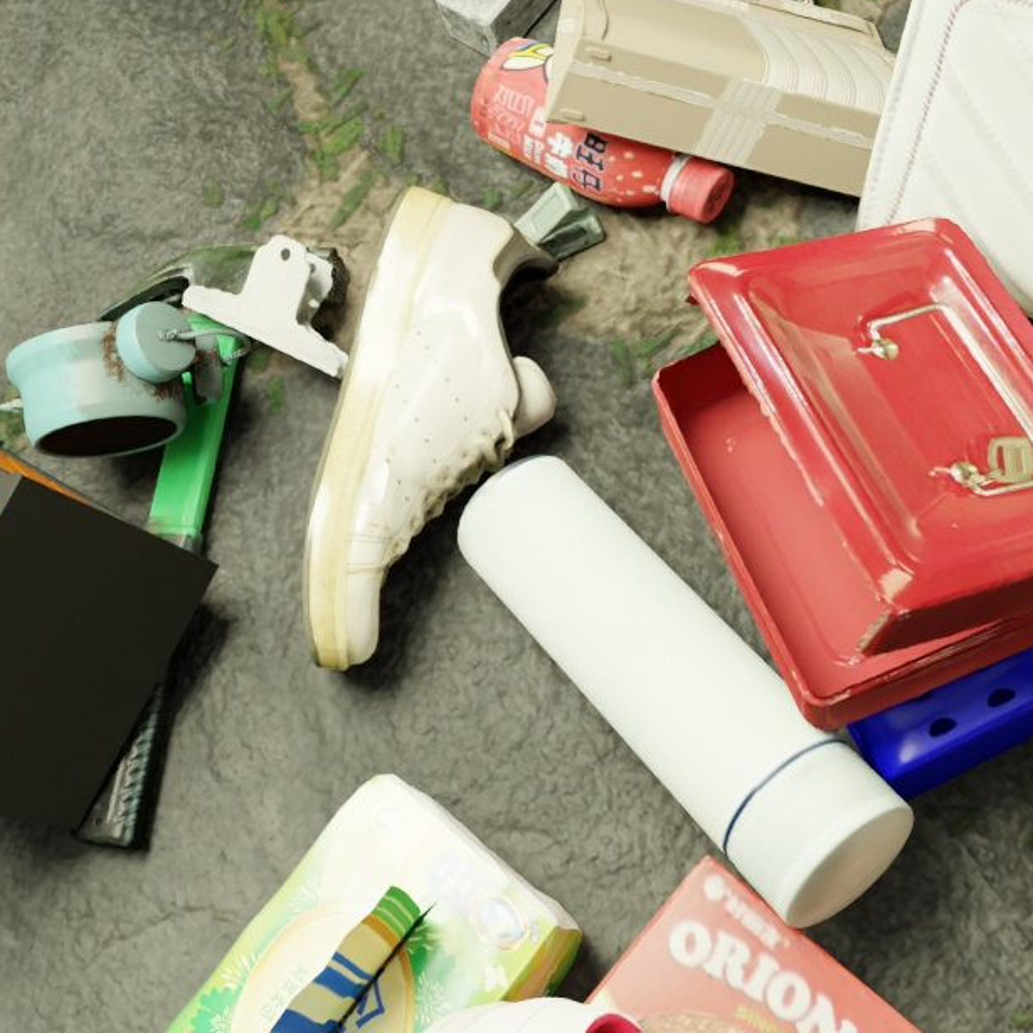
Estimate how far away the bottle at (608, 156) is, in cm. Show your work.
Edge pixels: (485, 64), (713, 222)
Real span parallel to the image plane ≈ 14.2 cm
Span in the image = √((713 − 485)² + (222 − 64)²) = 277 px
Focal length ≈ 1540 px
Depth = focal length × real span / span in the image = 1540 × 14.2 / 277 = 78.9 cm
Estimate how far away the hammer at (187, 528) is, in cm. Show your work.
Edge pixels: (309, 245), (96, 844)
Real span parallel to the image plane ≈ 32.4 cm
Span in the image = √((309 − 96)² + (844 − 245)²) = 636 px
Depth = focal length × real span / span in the image = 1540 × 32.4 / 636 = 78.5 cm
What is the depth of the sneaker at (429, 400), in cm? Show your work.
Edge pixels: (472, 205), (350, 668)
Real span parallel to the image plane ≈ 23.1 cm
Span in the image = √((472 − 350)² + (668 − 205)²) = 479 px
Depth = focal length × real span / span in the image = 1540 × 23.1 / 479 = 74.3 cm
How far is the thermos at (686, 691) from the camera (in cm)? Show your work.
Edge pixels: (484, 483), (870, 887)
Real span parallel to the image plane ≈ 23.6 cm
Span in the image = √((870 − 484)² + (887 − 483)²) = 559 px
Depth = focal length × real span / span in the image = 1540 × 23.6 / 559 = 65.0 cm
